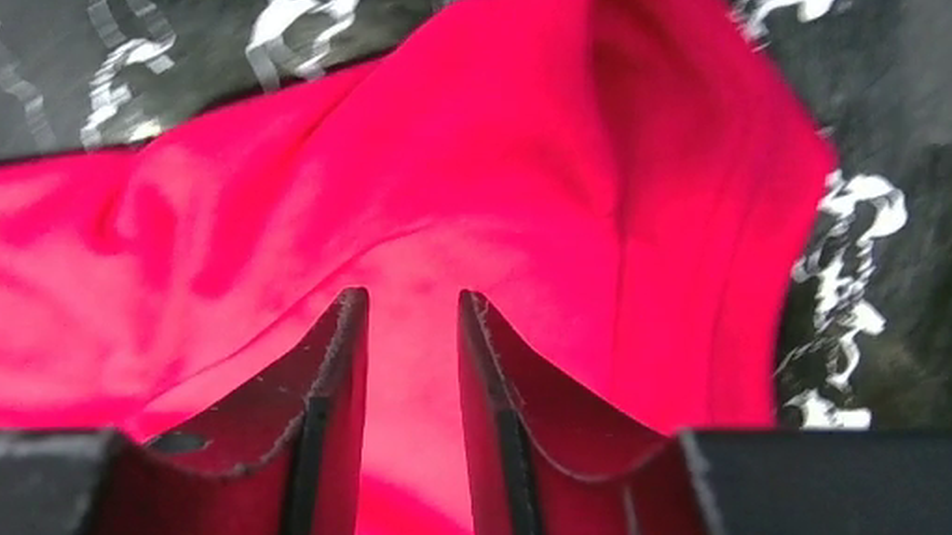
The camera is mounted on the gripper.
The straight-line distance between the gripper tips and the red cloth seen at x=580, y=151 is 59 millimeters.
